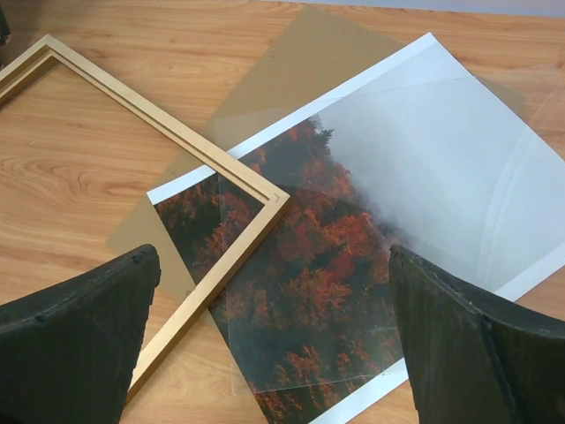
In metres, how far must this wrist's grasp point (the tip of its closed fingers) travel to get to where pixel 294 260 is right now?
0.24

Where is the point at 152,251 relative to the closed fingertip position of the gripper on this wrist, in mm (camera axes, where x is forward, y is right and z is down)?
(-4, -45, -2)

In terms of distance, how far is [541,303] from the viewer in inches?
13.94

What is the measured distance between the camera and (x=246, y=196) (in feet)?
1.37

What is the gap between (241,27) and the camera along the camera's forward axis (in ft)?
1.80

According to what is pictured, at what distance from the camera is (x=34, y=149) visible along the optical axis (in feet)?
1.59

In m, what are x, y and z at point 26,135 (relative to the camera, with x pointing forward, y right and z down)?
(0.496, -0.337, -0.101)

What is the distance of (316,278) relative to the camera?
373 millimetres

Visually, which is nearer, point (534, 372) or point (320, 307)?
point (534, 372)

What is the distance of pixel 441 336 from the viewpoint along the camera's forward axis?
0.10 m

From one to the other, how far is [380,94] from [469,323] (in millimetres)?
409

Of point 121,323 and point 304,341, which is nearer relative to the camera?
point 121,323

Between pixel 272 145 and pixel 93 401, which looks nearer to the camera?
pixel 93 401

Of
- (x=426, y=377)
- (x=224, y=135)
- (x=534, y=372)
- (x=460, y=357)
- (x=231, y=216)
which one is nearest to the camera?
(x=534, y=372)

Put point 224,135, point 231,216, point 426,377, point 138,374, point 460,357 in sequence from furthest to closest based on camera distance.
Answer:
point 224,135
point 231,216
point 138,374
point 426,377
point 460,357

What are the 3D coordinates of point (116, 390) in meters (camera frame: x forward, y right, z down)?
(0.114, -0.050, 0.054)

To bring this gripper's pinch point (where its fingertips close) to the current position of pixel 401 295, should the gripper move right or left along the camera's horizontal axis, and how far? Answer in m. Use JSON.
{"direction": "right", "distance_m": 0.046}

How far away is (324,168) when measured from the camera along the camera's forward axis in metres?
0.42

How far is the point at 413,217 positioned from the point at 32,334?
36.3 cm

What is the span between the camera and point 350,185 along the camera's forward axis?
40.8 centimetres

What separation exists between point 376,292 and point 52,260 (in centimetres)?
34.9

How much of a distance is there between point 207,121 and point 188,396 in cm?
30.8

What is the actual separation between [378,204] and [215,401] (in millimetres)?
247

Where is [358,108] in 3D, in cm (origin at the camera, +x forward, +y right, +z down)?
(44.2, 9.0, -12.2)

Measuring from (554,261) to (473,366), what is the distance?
0.37 meters

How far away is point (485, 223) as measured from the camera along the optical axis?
0.38 meters

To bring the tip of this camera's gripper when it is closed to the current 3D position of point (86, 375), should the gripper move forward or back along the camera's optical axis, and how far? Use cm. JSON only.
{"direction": "back", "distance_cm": 5.2}
